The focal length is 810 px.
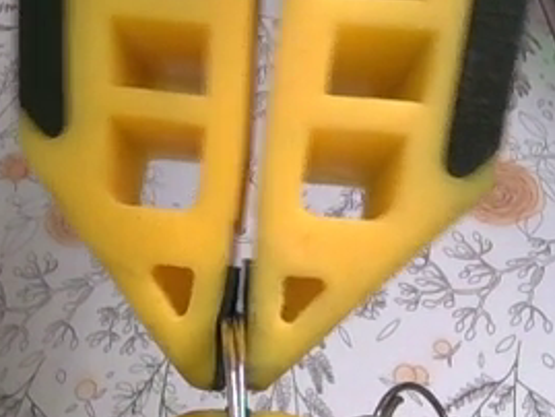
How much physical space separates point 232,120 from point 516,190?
0.325 metres

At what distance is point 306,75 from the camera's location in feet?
0.278

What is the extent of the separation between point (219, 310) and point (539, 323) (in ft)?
0.921

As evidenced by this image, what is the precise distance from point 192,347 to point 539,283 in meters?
0.292

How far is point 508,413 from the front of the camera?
32.2 centimetres

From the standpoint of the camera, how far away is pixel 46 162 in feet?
0.289

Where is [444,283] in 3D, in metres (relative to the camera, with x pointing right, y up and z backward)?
(0.073, -0.032, -0.360)

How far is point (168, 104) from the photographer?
0.283 feet

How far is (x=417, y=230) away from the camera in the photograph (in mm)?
90

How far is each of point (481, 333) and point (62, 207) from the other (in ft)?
0.921

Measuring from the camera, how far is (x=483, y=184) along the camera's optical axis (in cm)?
8.9

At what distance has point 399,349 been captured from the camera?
0.342 m

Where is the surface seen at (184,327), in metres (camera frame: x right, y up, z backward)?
(-0.011, -0.013, -0.092)

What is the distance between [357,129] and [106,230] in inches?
1.18

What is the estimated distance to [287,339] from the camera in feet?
0.302

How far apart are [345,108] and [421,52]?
11 mm

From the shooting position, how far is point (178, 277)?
94 millimetres

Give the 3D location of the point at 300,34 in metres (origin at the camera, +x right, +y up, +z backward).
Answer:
(0.002, 0.018, -0.084)
